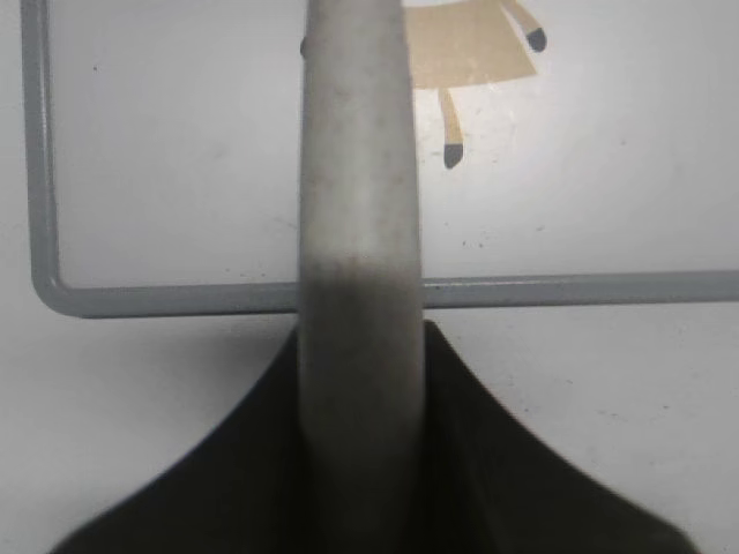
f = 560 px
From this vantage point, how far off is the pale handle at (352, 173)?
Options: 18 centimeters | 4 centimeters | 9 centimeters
9 centimeters
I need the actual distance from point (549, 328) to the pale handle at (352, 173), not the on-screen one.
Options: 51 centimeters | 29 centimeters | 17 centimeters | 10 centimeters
10 centimeters
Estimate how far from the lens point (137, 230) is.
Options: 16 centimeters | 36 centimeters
16 centimeters
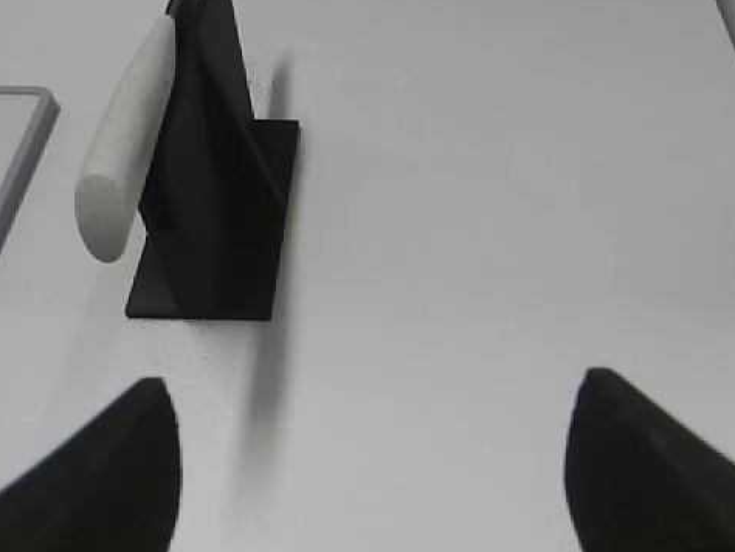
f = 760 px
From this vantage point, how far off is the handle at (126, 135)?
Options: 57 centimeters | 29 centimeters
29 centimeters
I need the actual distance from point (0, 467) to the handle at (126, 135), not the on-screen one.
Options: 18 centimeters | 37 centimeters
18 centimeters
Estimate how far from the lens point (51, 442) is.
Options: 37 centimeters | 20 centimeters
37 centimeters
